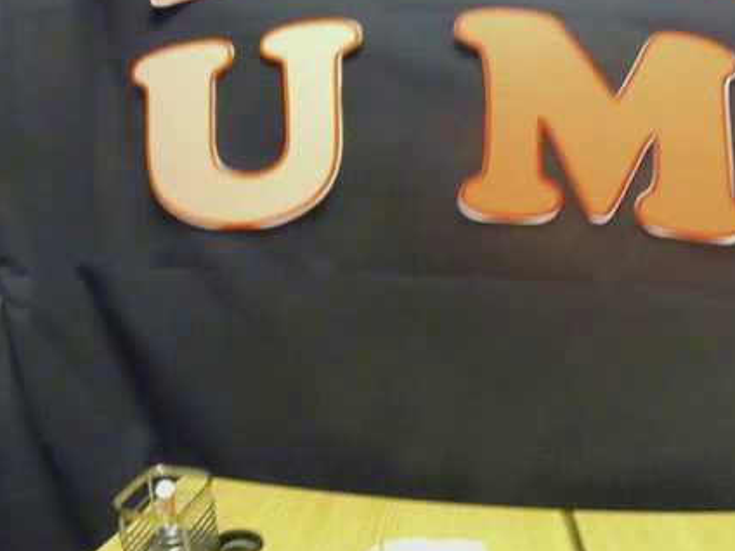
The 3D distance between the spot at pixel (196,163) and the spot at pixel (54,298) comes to 30.4 centimetres.
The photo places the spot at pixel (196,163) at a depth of 69.0 centimetres.
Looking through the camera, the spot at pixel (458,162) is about 62.9 centimetres away.
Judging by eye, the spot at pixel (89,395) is 74.6 centimetres from the camera.
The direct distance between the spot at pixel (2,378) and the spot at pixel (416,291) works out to 60.3 centimetres.
